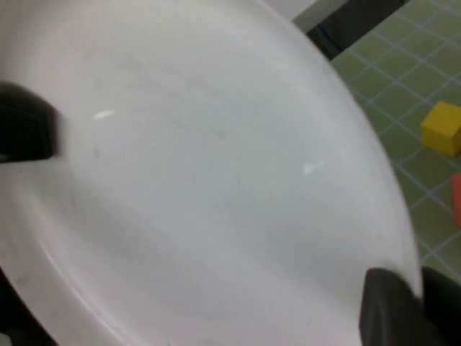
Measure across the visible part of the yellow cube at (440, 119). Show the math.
True span ≈ 5.1 cm
Edge pixels: (440, 101), (440, 152)
Apparent span = 152 - 101 = 51 px
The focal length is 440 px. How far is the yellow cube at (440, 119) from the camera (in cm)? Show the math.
Distance = focal length * true span / apparent span = 440 * 5.1 / 51 = 44.0 cm
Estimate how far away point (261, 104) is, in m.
0.127
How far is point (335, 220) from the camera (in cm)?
12.5
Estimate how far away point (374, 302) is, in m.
0.104
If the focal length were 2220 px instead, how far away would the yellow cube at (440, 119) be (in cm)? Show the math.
Distance = focal length * true span / apparent span = 2220 * 5.1 / 51 = 222.0 cm
